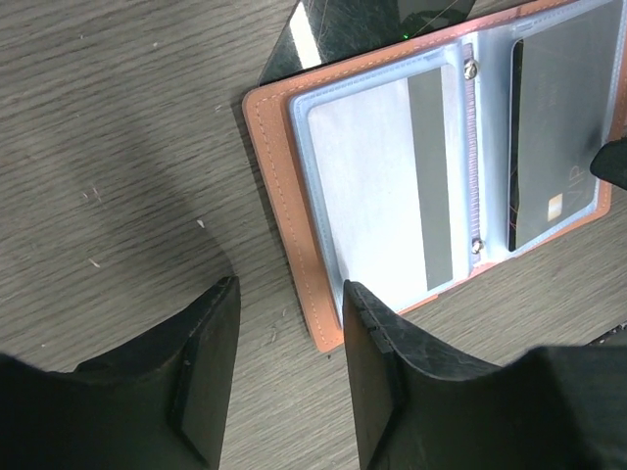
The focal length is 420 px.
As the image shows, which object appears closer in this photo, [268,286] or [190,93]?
[190,93]

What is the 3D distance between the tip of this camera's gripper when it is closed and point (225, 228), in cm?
3.0

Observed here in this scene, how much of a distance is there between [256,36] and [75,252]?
84 millimetres

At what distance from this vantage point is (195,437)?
81 millimetres

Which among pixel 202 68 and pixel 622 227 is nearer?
pixel 202 68

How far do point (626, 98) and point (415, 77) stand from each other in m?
0.108

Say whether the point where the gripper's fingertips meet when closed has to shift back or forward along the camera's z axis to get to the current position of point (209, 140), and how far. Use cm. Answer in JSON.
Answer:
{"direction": "back", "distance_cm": 2.1}

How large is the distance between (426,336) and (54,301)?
111 millimetres

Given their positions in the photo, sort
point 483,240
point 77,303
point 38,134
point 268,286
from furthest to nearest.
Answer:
1. point 483,240
2. point 268,286
3. point 77,303
4. point 38,134

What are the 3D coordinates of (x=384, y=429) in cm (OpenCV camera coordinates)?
(1.3, 3.5, 7.7)

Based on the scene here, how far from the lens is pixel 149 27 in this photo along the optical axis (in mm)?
110

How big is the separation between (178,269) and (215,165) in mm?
37

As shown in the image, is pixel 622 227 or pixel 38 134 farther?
pixel 622 227

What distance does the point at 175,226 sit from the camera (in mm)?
134

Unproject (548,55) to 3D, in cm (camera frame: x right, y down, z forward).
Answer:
(8.4, -6.4, 15.4)

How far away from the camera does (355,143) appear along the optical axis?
137 millimetres

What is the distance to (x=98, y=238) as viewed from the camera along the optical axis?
4.97 inches

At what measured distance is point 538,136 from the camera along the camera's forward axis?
0.545ft

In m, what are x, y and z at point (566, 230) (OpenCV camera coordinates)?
(0.117, -0.002, 0.199)

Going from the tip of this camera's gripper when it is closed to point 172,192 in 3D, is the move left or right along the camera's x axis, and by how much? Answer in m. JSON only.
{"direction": "left", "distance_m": 0.034}

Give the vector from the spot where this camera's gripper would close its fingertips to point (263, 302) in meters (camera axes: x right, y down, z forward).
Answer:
(-0.010, 0.006, 0.009)

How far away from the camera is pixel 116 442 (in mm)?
54

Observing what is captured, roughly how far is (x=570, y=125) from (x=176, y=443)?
0.179 m

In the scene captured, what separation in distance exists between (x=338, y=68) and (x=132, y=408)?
0.369 ft

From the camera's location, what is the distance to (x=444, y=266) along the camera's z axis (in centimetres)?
17.5

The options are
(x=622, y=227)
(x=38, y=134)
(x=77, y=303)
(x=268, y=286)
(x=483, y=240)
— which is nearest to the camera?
(x=38, y=134)

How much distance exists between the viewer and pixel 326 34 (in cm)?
12.9
